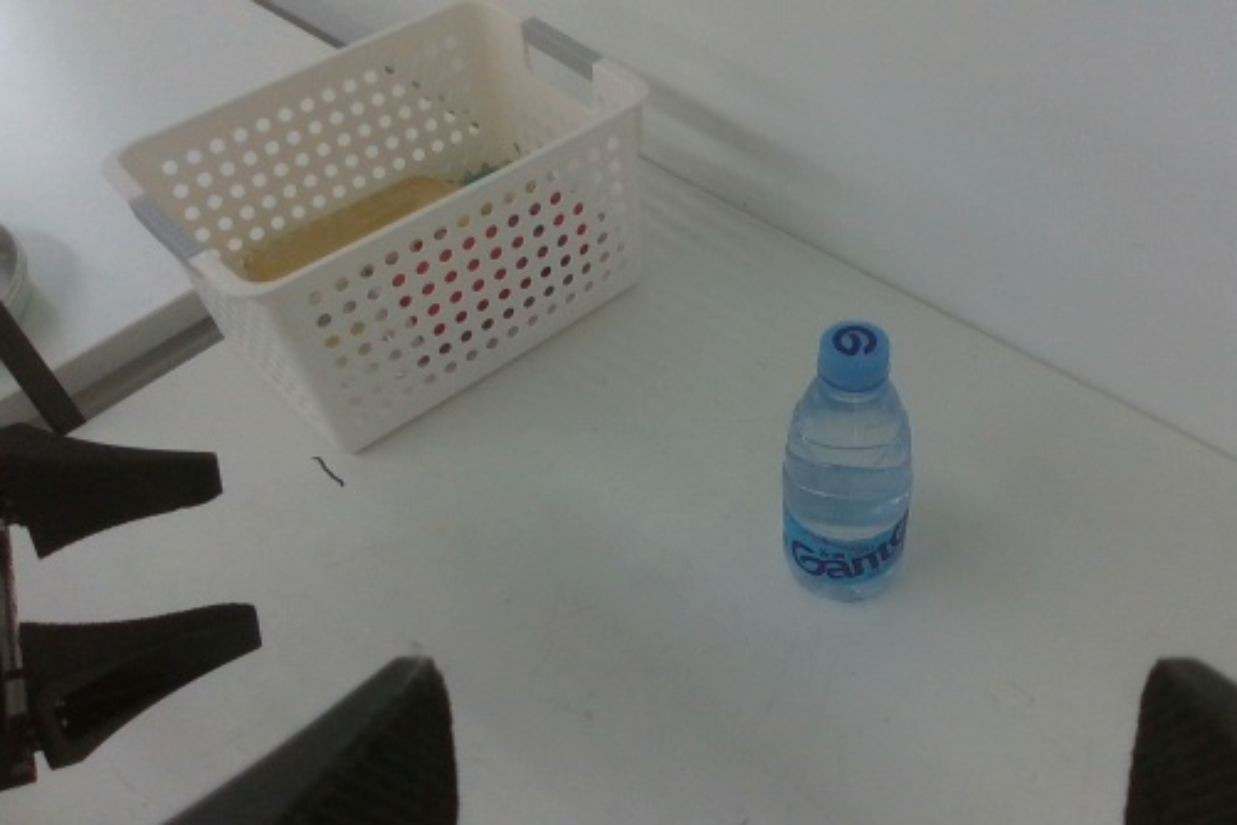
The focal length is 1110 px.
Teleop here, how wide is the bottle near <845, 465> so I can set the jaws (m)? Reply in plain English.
The bottle near <845, 465> has a width of 0.059 m.
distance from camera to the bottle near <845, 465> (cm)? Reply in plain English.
Seen from the camera, the bottle near <845, 465> lies at a depth of 51.1 cm.
